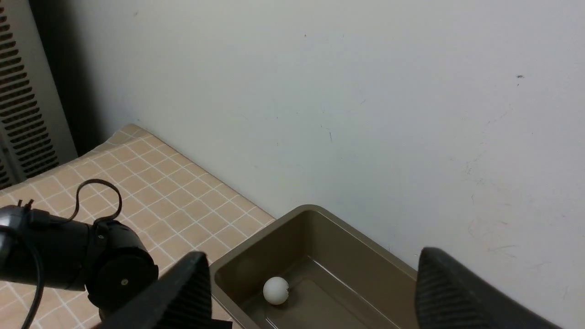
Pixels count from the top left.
Question: For this image, determine the depth of the ball at 275,290. Answer in inches. Just the number.
Answer: 24.1

Question: How wide does the ball at 275,290 measure? Answer in inches. Just the number.
Answer: 1.5

